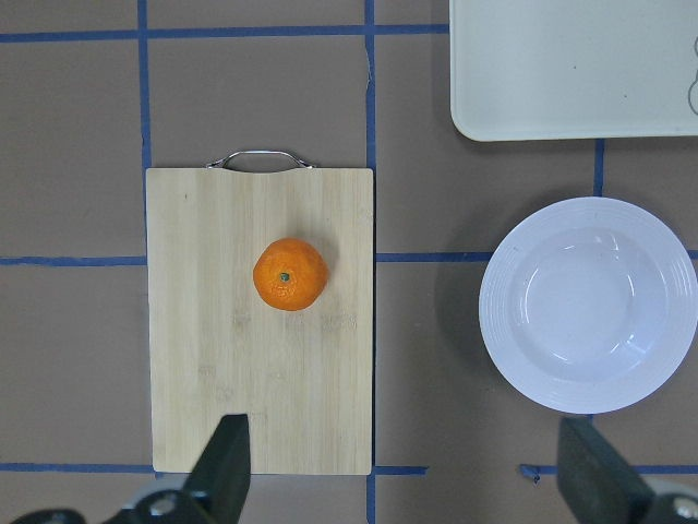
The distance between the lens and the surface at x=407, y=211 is 546 millimetres.
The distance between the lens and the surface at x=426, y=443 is 565 millimetres.
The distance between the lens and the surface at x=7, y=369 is 572 millimetres.
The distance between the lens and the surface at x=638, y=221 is 510 millimetres.
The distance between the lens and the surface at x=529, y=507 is 569 millimetres.
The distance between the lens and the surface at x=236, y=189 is 541 millimetres.
